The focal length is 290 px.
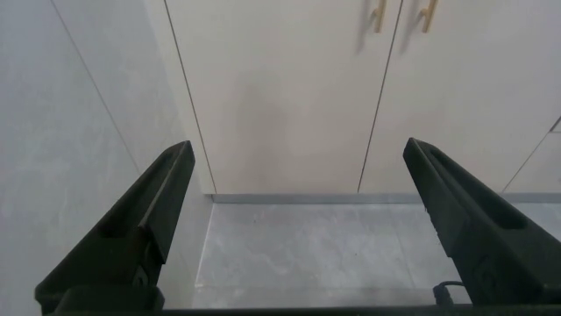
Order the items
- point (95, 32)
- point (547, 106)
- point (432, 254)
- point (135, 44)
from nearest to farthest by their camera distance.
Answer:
point (95, 32) < point (135, 44) < point (547, 106) < point (432, 254)

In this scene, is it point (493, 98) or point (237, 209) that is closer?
point (493, 98)

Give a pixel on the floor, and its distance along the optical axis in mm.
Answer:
[298, 246], 817 mm

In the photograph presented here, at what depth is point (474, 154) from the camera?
0.727 meters

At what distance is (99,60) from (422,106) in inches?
23.89

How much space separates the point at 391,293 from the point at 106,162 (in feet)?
2.297

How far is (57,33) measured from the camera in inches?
11.81

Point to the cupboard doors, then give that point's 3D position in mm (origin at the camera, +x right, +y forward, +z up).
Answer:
(289, 88), at (22, 591, 149)

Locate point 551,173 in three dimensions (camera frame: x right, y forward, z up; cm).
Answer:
(75.9, 78.2, -3.7)

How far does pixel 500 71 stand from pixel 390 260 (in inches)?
20.56

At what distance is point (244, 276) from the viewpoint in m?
0.754

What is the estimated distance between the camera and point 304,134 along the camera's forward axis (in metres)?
0.673

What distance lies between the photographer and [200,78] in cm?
57.6

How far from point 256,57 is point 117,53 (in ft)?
0.787

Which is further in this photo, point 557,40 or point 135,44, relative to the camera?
point 557,40

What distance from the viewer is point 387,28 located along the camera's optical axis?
20.11 inches

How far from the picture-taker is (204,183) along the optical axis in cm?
78.5

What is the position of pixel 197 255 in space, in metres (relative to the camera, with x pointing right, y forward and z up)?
(-0.219, 0.765, -0.257)

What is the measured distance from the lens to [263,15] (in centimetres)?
49.5
